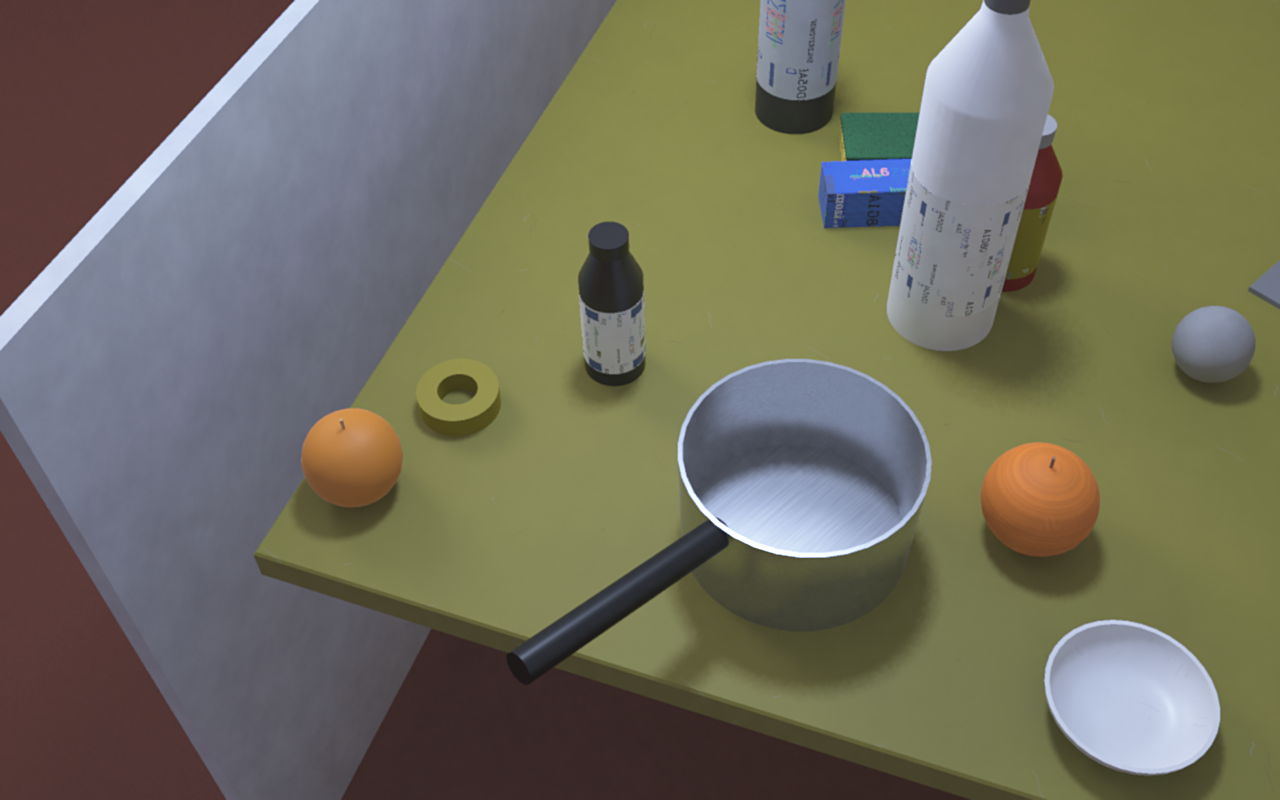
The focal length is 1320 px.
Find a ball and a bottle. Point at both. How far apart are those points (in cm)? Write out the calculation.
Ball: at (1213, 344), depth: about 100.8 cm
Bottle: at (612, 307), depth: about 99.2 cm
Offset in the image plane: about 45.8 cm
Depth offset = 100.8 - 99.2 = 1.6 cm
Distance = sqrt(offset in the image plane^2 + depth offset^2) = sqrt(45.8^2 + 1.6^2) = 45.8 cm
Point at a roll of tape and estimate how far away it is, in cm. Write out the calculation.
Position in the image: (463, 413)
Edge pixels: (416, 397), (500, 397)
Size in the image = 500 - 416 = 84 px
True size: about 6.6 cm
Distance = focal length * true size / size in the image = 1320 * 6.6 / 84 = 103.7 cm
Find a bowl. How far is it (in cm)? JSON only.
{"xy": [1131, 697], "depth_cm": 86.8}
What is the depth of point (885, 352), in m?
1.078
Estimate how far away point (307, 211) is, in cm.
122.1
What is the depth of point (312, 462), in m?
0.946
